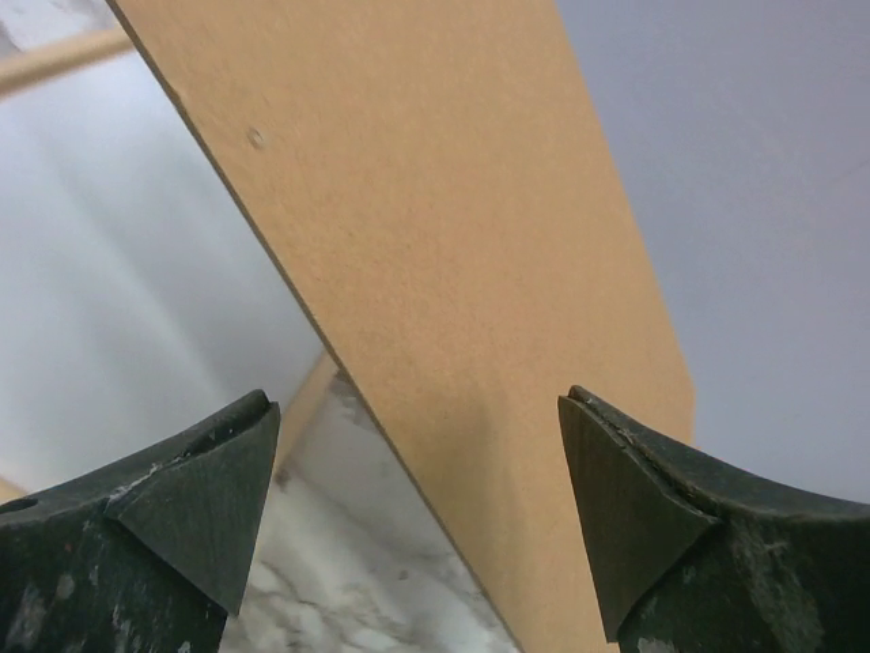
From the wrist camera view, how far is the brown backing board near x=412, y=155 from the fingertips?
=> About 2.9 inches
